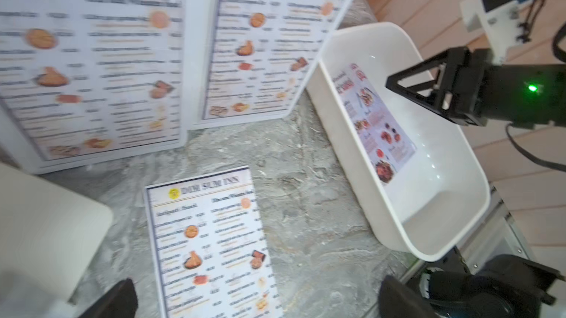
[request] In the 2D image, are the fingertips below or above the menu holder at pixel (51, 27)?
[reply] Below
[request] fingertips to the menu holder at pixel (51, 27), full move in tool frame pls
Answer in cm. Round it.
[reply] Left: 14 cm; up: 8 cm; forward: 12 cm
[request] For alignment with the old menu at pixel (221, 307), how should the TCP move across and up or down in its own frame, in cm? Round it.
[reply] Left: 4 cm; down: 20 cm
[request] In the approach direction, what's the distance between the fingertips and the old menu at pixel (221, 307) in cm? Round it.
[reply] 12 cm
